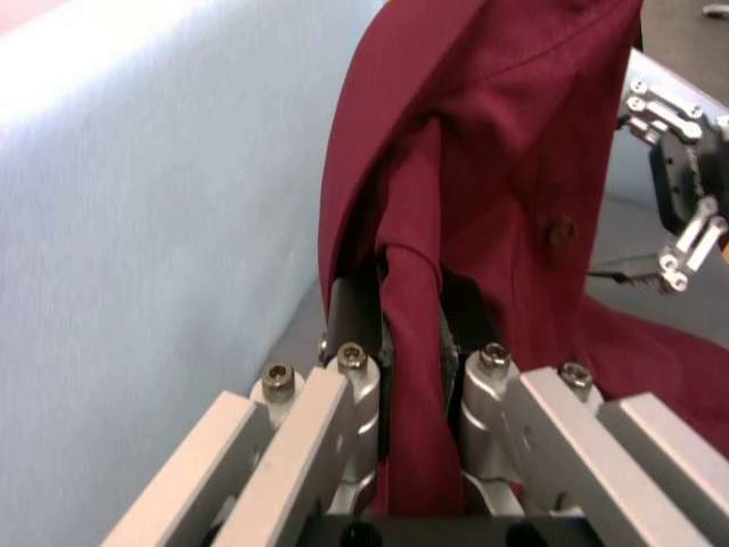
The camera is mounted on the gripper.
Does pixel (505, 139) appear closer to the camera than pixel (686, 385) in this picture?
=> yes
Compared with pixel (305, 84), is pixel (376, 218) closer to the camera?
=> yes
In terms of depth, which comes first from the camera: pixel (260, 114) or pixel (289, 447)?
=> pixel (289, 447)
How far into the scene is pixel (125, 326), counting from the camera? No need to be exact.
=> 15 in
